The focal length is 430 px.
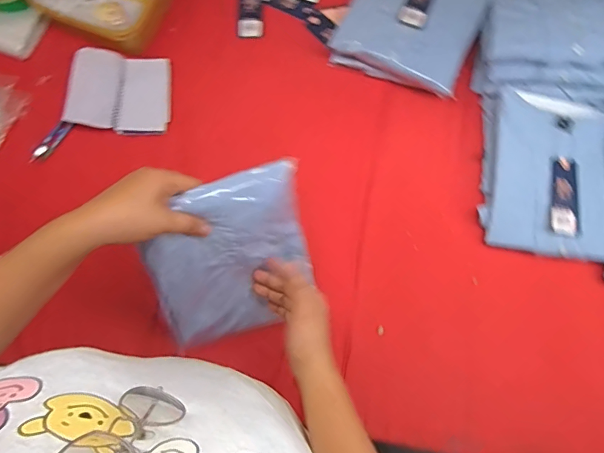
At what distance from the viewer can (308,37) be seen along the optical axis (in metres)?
0.771

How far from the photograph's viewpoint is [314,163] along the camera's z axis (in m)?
0.742

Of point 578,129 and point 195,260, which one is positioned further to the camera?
point 578,129

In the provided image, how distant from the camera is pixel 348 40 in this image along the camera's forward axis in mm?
718

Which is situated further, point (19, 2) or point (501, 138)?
point (19, 2)

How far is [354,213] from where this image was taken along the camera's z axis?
0.724 m

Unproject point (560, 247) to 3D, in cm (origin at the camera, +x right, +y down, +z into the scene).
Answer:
(40.0, 3.2, 67.1)

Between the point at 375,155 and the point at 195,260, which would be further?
the point at 375,155

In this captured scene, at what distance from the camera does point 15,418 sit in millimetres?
268

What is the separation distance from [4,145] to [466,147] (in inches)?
30.20

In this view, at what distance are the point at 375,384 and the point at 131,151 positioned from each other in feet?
1.770

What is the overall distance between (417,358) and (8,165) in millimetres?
721

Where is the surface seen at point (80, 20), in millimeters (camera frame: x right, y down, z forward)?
(-369, -343, 721)

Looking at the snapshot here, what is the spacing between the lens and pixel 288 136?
29.61 inches

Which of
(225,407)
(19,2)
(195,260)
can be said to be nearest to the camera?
(225,407)

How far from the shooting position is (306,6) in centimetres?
80.7

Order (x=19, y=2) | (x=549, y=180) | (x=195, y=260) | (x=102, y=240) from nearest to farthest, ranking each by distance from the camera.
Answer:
(x=102, y=240), (x=195, y=260), (x=549, y=180), (x=19, y=2)

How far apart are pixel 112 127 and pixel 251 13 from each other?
32.4 cm

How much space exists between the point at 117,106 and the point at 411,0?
530 mm

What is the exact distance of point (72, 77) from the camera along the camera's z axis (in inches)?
28.45

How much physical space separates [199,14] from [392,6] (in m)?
0.344

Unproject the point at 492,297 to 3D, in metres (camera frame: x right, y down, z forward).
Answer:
(0.295, 0.110, 0.673)

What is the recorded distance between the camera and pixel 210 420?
1.060 feet
